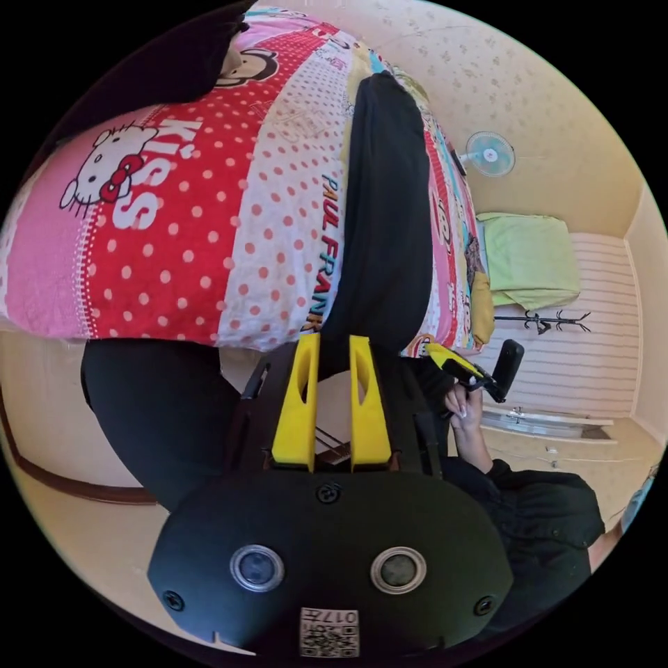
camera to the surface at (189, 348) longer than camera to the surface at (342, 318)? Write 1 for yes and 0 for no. 0
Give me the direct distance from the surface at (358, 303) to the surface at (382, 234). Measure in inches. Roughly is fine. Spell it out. Four inches
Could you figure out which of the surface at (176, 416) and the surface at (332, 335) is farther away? The surface at (332, 335)
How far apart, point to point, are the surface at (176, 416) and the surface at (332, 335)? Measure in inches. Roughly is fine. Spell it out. Eight inches
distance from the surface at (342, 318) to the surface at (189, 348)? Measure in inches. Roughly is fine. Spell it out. Seven inches
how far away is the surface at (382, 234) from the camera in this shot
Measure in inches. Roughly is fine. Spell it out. Ten inches
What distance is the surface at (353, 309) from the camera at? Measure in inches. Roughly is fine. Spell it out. Ten inches
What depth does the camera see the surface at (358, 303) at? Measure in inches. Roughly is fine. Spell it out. Ten inches
